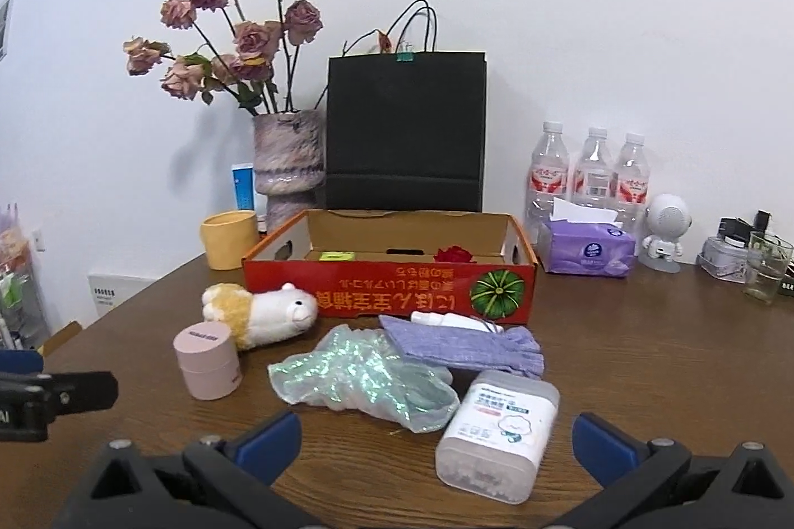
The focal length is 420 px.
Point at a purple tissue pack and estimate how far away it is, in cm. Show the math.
Pixel: (591, 249)
Edges: (584, 275), (588, 223)
Apparent span = √((588 − 584)² + (275 − 223)²) = 52 px
True span ≈ 7.8 cm
Depth = focal length × true span / apparent span = 420 × 7.8 / 52 = 63.0 cm
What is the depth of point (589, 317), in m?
0.480
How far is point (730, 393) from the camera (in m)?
0.342
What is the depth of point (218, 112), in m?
0.736
